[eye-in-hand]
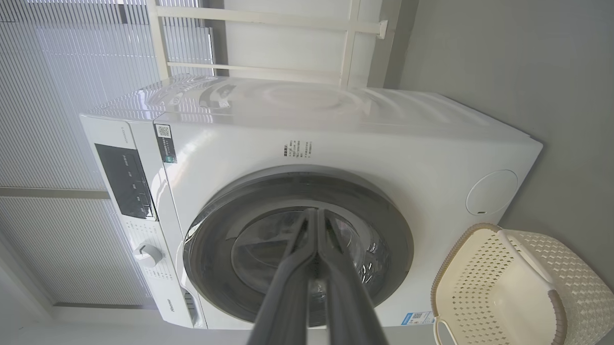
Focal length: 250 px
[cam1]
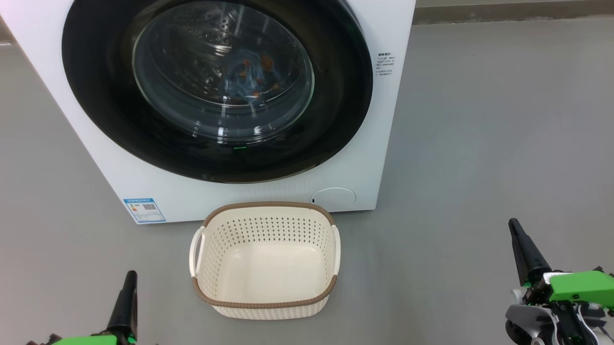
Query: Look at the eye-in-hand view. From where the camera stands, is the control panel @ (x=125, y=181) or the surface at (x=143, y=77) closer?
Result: The control panel @ (x=125, y=181).
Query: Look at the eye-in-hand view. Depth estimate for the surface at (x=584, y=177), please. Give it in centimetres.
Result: 36.6 centimeters.
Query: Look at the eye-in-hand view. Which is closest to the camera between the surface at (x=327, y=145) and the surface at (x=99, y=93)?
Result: The surface at (x=327, y=145).
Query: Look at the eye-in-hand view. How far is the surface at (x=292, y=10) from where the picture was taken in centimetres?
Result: 100.0 centimeters.
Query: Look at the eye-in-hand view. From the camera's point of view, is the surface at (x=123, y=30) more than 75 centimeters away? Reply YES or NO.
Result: YES.
